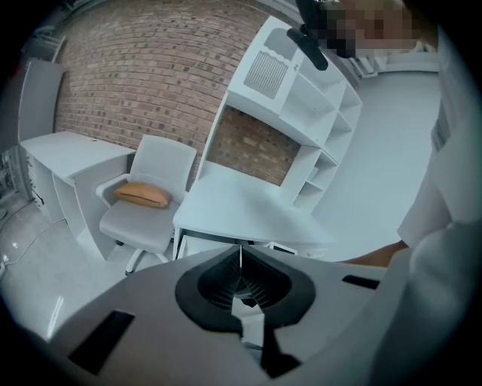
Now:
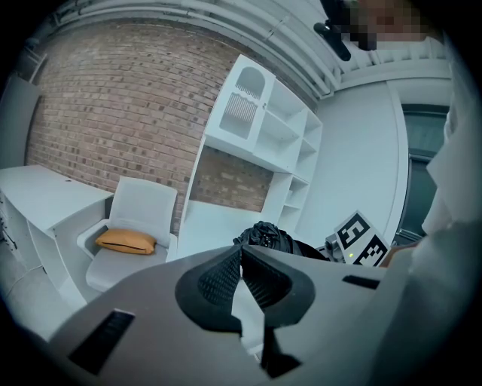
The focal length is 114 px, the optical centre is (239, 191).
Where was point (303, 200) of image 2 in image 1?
[328, 182]
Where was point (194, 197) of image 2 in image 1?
[213, 160]
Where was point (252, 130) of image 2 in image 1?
[280, 90]
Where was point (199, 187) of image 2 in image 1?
[219, 150]
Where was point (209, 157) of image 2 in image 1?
[233, 120]
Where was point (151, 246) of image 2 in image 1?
[165, 201]
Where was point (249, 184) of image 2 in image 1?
[272, 154]
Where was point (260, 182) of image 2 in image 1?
[284, 154]
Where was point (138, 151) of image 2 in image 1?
[162, 111]
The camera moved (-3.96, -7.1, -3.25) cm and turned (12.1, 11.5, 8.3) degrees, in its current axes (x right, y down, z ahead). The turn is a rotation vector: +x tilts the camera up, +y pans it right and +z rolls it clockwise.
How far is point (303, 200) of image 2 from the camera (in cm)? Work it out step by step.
Same point in image 1: (328, 182)
Lens distortion: too large to triangulate
Estimated depth ≈ 99.3 cm
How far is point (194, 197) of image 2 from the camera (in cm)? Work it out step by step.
Same point in image 1: (213, 160)
Lens distortion: small
Without the rotation = (213, 160) rotated by (-12.1, -11.5, -8.3) degrees = (186, 189)
Parallax in x = 186 − 194 = -8 px, too small to triangulate
Estimated depth ≈ 87.0 cm
